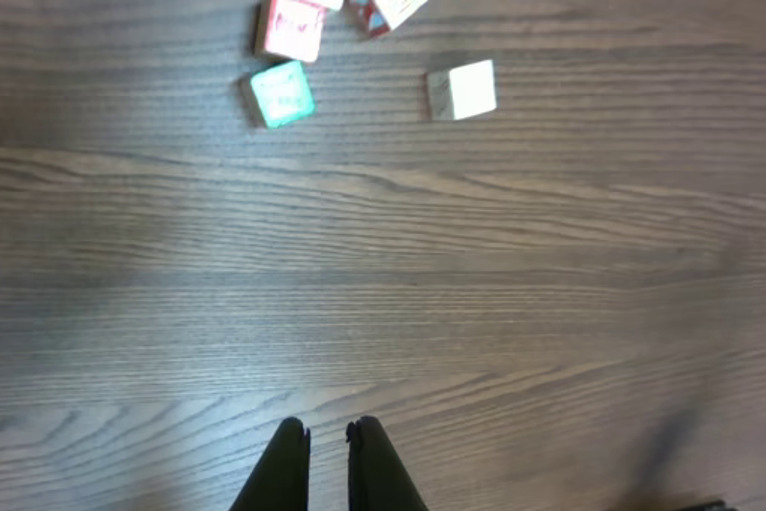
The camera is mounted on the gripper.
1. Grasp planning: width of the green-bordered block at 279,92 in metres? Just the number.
0.031
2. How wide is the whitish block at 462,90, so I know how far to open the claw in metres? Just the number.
0.039
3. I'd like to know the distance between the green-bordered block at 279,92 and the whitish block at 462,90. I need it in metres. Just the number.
0.116
